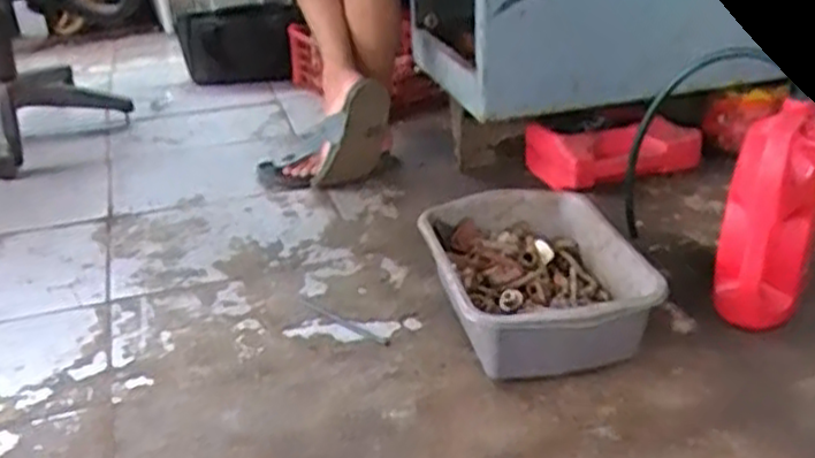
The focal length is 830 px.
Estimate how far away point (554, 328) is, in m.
1.074
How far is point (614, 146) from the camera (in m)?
1.359
